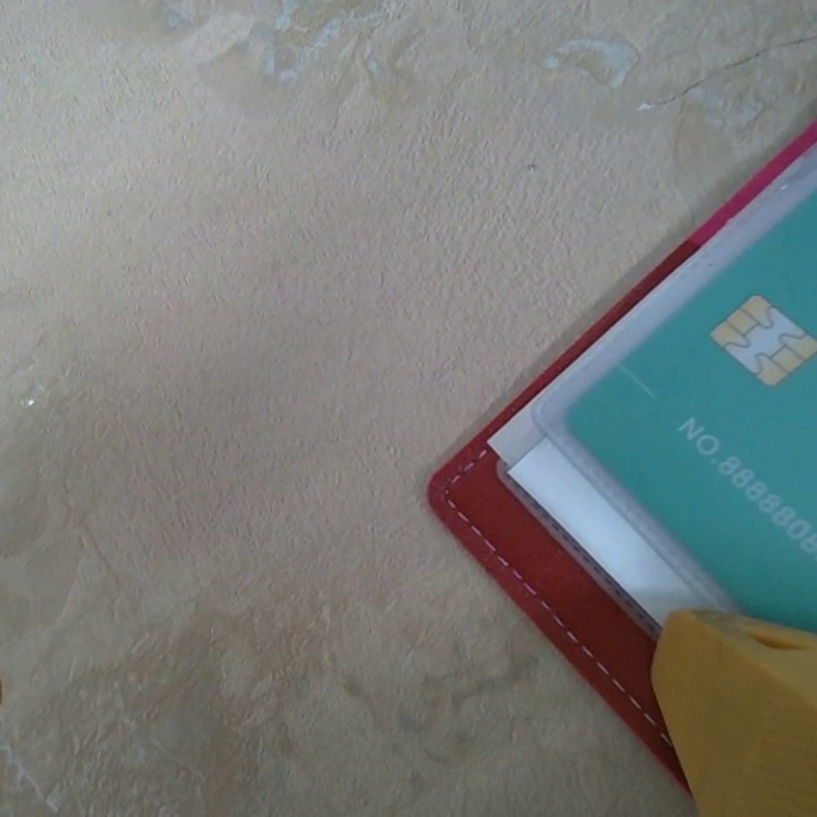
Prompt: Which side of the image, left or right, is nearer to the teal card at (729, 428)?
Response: Right

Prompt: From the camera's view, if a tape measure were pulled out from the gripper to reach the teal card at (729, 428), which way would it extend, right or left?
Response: Right

